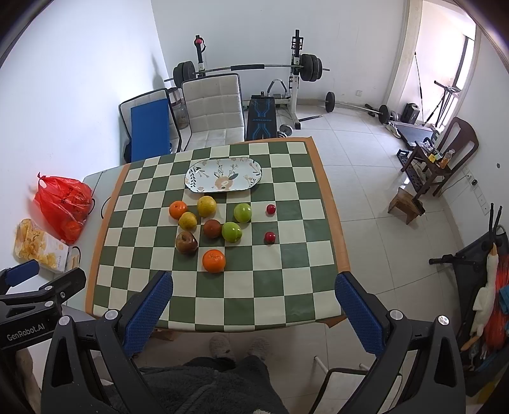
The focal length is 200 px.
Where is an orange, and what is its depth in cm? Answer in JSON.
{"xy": [214, 262], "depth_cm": 49.4}
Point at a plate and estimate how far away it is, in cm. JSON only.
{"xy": [221, 174], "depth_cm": 68.8}
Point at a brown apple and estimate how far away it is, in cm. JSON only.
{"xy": [186, 243], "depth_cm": 51.3}
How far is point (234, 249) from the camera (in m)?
0.554
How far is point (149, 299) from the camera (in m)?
0.086
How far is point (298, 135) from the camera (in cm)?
191.2
